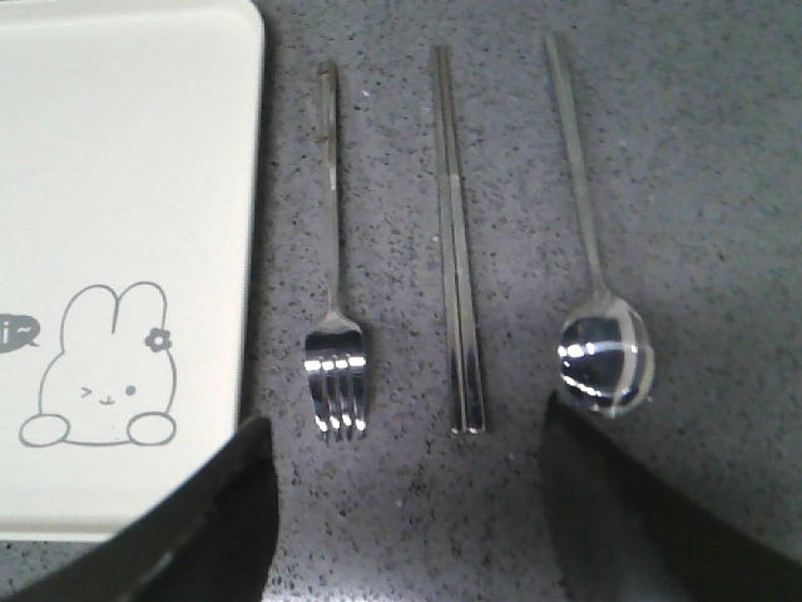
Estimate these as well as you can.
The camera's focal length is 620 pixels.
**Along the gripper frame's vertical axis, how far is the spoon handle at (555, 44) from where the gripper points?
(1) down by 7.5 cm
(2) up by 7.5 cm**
2

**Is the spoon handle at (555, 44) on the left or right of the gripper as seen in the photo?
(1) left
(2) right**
2

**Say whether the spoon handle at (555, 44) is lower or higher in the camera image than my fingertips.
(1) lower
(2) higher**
2

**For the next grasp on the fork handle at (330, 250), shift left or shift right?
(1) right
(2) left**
2

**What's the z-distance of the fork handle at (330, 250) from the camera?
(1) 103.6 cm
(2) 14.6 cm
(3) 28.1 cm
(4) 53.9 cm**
3

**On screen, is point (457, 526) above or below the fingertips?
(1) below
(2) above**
1

